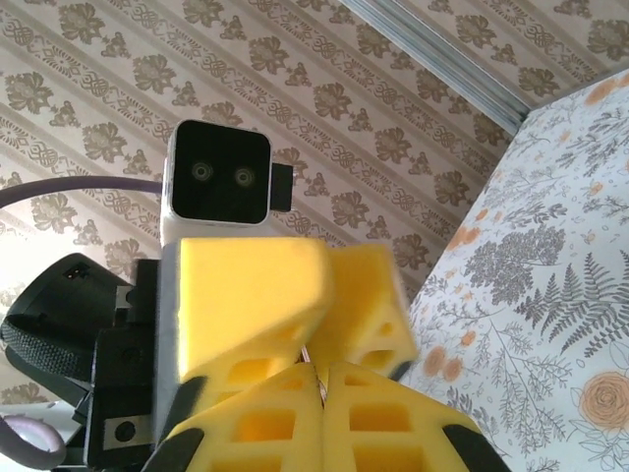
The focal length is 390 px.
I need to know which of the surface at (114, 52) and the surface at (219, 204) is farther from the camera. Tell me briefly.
The surface at (114, 52) is further away.

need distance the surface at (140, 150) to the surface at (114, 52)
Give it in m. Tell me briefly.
Best guess: 0.166 metres.

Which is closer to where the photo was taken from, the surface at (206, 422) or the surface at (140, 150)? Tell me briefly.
It looks like the surface at (206, 422) is nearer.

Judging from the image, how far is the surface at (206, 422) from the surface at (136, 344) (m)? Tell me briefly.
I get 0.079 metres.

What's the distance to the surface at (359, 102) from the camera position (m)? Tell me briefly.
Approximately 0.689 metres.

